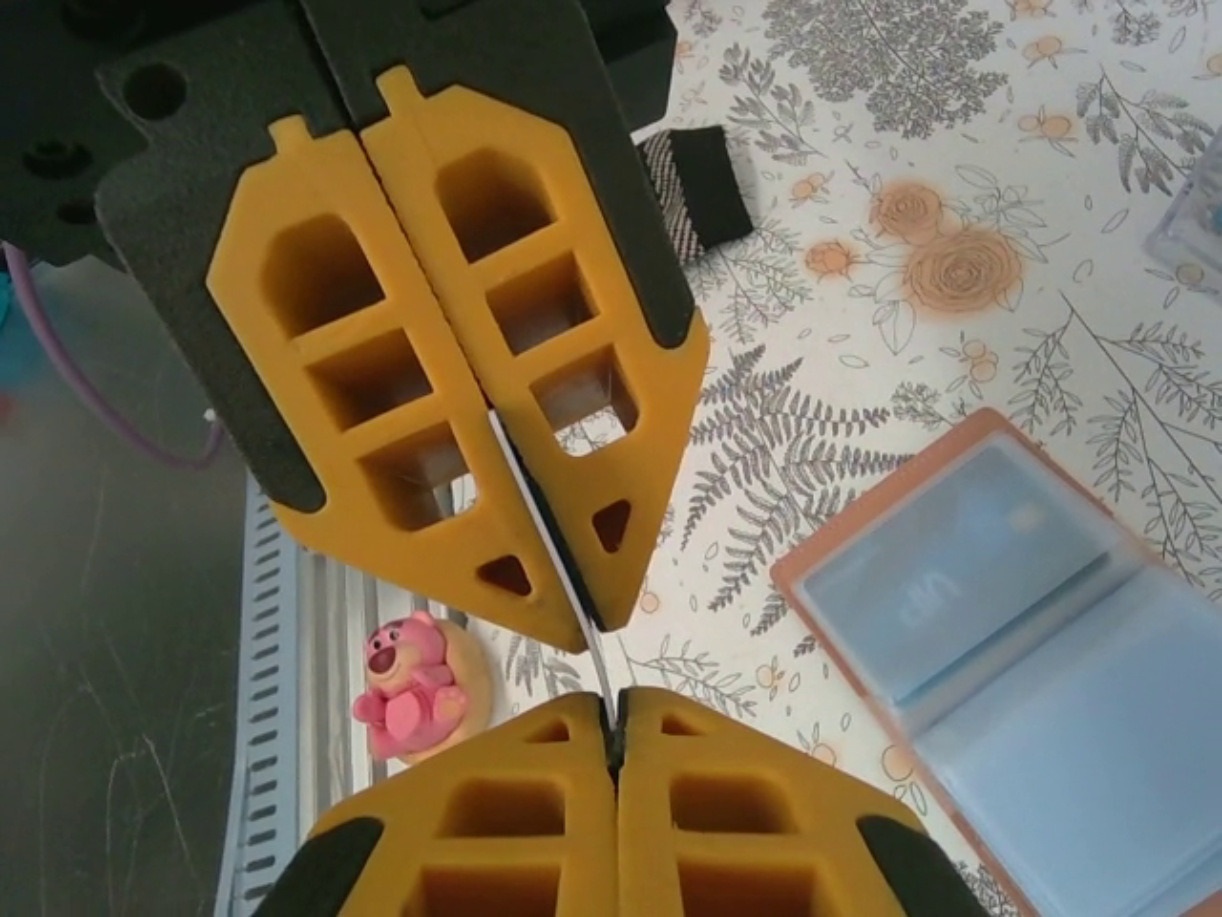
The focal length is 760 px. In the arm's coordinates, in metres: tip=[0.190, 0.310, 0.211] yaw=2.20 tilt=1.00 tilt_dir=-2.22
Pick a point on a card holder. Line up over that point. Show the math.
Card holder: pixel (1041, 663)
Going straight down, the gripper lands at: (852, 800)
Error right in the image ~ 0.066 m
Error up in the image ~ 0.038 m
Image right, in the arm's axes = (cos(yaw), sin(yaw)) = (cos(2.20), sin(2.20)) = (-0.589, 0.808)
Image up, in the arm's axes = (-sin(yaw), cos(yaw)) = (-0.808, -0.589)
Move = error right * image right + error up * image up = 0.066 * (-0.589, 0.808) + 0.038 * (-0.808, -0.589) = (-0.070, 0.031) m
Goal = tip + move = (0.190, 0.310) + (-0.070, 0.031) = (0.120, 0.341) m
Length of the move = sqrt((-0.070)**2 + 0.031**2) = 0.077 m
Lined up before the move (within 0.02 m)? 0.077 >= 0.02, so no
